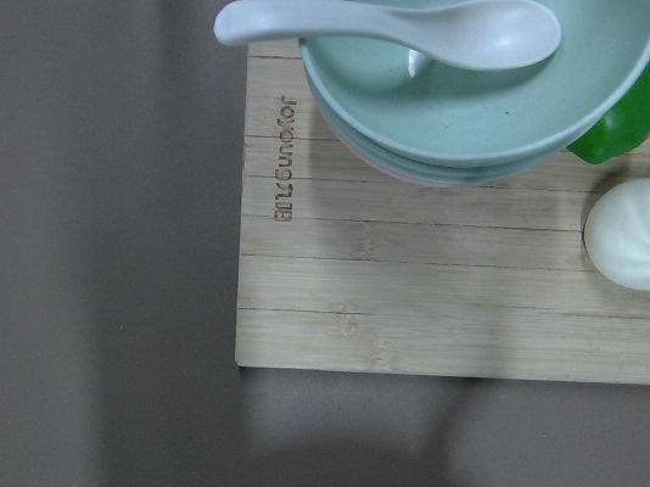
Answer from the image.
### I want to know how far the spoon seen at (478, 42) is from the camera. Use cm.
~24.7 centimeters

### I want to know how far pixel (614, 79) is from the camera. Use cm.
~20.4 centimeters

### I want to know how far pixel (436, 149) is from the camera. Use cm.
~24.2 centimeters

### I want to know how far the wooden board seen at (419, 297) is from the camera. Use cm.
~32.1 centimeters

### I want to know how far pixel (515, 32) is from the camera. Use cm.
~24.7 centimeters

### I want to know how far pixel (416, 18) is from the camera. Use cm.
~23.7 centimeters

